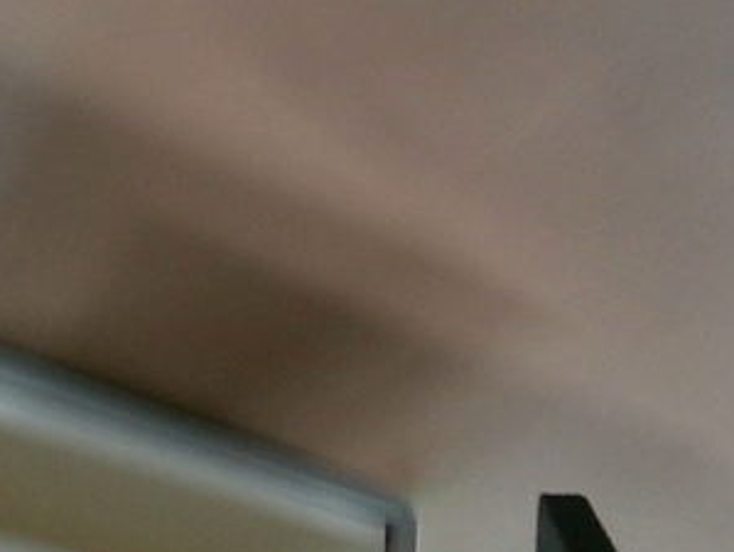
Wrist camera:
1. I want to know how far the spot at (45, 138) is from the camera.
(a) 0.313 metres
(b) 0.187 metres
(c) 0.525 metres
a
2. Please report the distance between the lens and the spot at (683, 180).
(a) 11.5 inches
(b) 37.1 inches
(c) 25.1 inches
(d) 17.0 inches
a
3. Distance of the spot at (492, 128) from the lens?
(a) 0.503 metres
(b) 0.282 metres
b
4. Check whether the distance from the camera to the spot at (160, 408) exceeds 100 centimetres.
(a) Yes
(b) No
b
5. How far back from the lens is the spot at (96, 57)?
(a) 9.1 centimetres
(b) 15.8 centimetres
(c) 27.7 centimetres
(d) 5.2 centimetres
c
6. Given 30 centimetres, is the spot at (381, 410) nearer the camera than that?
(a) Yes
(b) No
b
